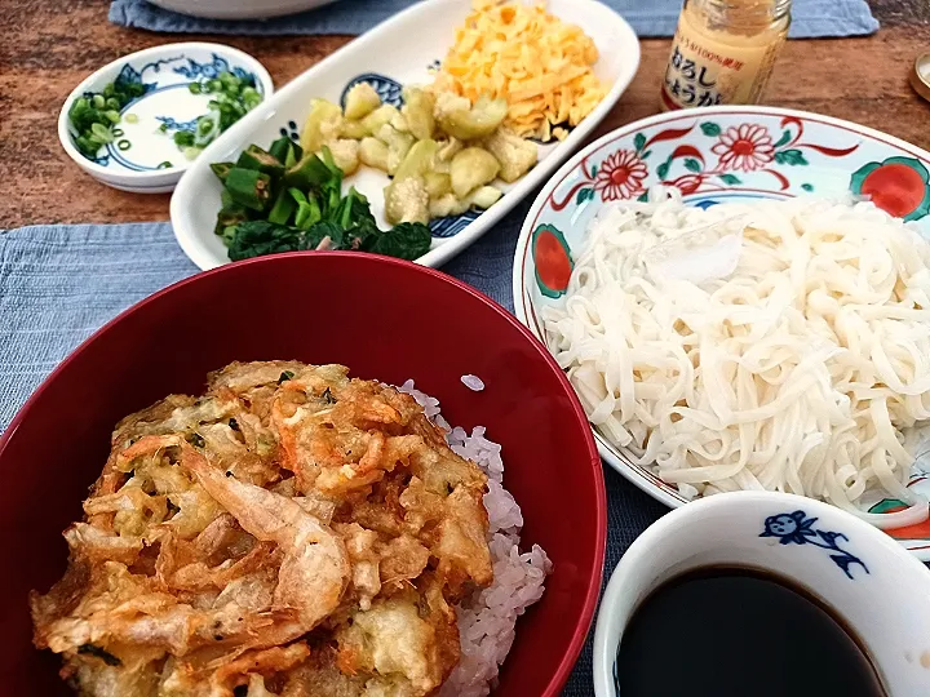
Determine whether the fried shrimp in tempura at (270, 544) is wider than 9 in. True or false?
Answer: False.
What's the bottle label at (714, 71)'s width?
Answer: 1.6 in.
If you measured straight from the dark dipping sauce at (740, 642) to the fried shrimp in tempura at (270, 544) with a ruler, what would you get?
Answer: 4.8 in.
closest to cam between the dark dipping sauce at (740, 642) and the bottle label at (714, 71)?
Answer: The dark dipping sauce.
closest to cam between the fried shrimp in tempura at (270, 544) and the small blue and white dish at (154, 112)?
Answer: The fried shrimp in tempura.
